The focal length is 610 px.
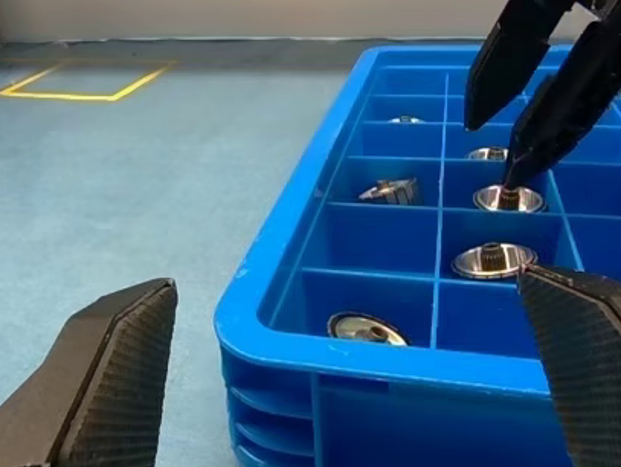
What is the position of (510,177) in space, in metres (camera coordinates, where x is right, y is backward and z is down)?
(0.092, -0.277, -0.026)

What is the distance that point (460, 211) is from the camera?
0.264m

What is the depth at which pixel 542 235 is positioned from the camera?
0.845 ft

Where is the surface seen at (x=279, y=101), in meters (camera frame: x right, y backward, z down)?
(-0.027, -0.537, -0.119)

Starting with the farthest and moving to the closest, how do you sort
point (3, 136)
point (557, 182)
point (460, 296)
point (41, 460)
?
point (3, 136), point (557, 182), point (460, 296), point (41, 460)

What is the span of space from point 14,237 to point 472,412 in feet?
0.957

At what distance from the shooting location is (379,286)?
8.85 inches

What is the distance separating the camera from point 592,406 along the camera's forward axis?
0.275 ft

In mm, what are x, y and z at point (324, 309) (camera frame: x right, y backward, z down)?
(5, -233, 29)

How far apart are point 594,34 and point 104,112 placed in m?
0.437

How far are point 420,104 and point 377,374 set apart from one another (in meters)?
0.280

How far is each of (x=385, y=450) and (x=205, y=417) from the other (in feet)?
0.258

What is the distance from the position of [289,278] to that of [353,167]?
0.403 feet

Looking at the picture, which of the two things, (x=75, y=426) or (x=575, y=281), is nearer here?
(x=75, y=426)

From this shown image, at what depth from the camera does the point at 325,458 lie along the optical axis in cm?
17.6

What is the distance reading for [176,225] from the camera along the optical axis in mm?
351

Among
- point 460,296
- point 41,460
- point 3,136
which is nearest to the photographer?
point 41,460

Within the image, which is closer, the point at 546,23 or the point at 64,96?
the point at 546,23

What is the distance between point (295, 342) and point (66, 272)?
0.629 feet

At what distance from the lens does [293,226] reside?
0.738 ft

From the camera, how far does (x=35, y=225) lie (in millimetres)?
360

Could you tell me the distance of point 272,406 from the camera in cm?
16.9

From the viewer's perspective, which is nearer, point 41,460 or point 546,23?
point 41,460
